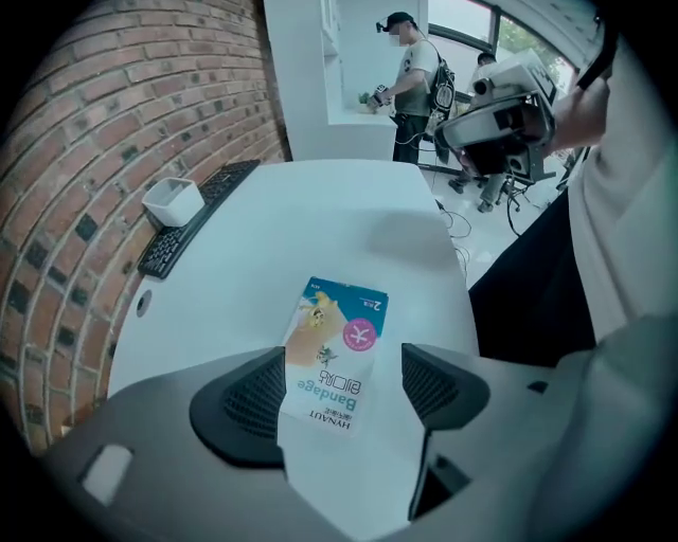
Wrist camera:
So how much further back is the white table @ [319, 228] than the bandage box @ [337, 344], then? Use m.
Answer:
0.112
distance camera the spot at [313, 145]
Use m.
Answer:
0.783
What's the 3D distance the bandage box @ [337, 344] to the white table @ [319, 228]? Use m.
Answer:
0.178
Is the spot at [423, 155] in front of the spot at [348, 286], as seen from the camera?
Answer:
no
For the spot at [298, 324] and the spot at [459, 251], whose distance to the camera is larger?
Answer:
spot at [459, 251]
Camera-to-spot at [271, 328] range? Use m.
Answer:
0.166
